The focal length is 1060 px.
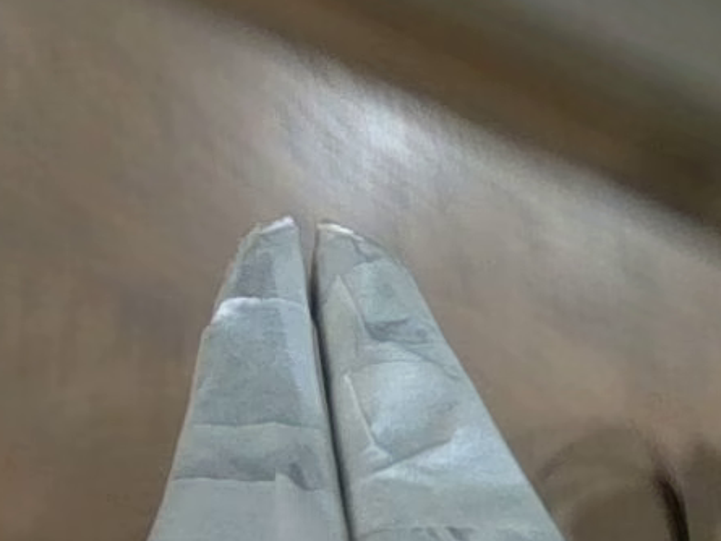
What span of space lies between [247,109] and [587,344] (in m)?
0.348

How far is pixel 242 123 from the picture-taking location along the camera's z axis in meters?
0.816

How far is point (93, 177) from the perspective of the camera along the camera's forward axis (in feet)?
2.616

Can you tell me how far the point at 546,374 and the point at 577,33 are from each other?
0.279m

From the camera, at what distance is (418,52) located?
0.836m

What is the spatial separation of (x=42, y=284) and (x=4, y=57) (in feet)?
0.575

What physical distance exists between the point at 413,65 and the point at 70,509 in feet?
1.488

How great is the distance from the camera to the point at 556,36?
85.6cm

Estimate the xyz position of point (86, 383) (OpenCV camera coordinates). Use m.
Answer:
(-0.222, 0.090, 0.830)

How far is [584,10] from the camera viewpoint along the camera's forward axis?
0.858 metres

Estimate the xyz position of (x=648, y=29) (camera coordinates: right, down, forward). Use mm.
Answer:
(221, -188, 873)

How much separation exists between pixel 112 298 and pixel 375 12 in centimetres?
30.0

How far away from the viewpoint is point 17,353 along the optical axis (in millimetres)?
813

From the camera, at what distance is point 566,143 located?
2.880 ft

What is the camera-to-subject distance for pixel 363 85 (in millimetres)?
832

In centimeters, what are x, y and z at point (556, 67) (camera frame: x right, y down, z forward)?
(14.9, -15.9, 86.2)

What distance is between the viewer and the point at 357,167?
2.768ft

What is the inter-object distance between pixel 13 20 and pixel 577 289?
49.9 centimetres
